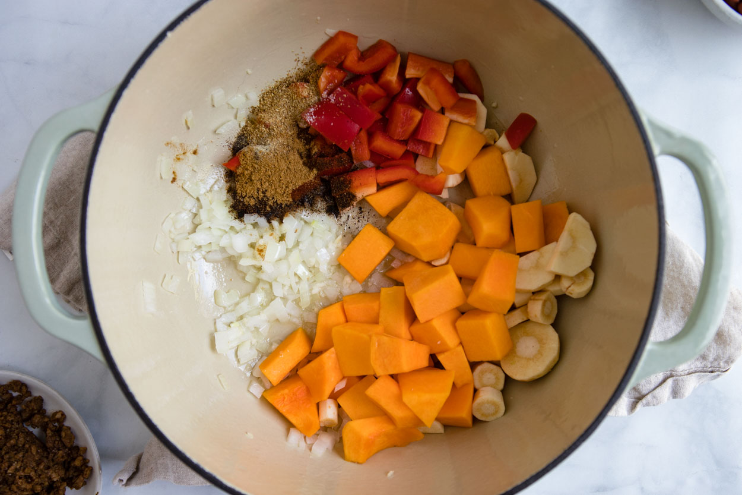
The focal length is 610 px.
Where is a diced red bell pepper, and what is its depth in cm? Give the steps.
Pixel: (332, 123)
Edge pixels: (309, 107), (353, 139)
Size in the image = √((353 − 309)² + (139 − 107)²) = 54 px
Real size ≈ 3.0 cm
Depth = focal length × real size ÷ size in the image = 610 × 3.0 ÷ 54 = 33.9 cm
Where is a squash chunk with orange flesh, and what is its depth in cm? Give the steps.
Pixel: (374, 437)
Edge pixels: (343, 442), (419, 430)
Size in the image = √((419 − 343)² + (442 − 430)²) = 77 px
Real size ≈ 4.2 cm
Depth = focal length × real size ÷ size in the image = 610 × 4.2 ÷ 77 = 33.3 cm
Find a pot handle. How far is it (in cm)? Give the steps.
Pixel: (713, 257)
Edge pixels: (688, 359), (700, 144)
Size in the image = √((700 − 688)² + (359 − 144)²) = 215 px
Real size ≈ 9.1 cm
Depth = focal length × real size ÷ size in the image = 610 × 9.1 ÷ 215 = 25.8 cm
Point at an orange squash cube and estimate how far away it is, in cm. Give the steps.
Pixel: (424, 228)
Edge pixels: (387, 225), (459, 230)
Size in the image = √((459 − 387)² + (230 − 225)²) = 72 px
Real size ≈ 4.0 cm
Depth = focal length × real size ÷ size in the image = 610 × 4.0 ÷ 72 = 33.9 cm
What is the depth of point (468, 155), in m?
0.345
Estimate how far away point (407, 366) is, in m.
0.323
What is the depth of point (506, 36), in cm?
32.2
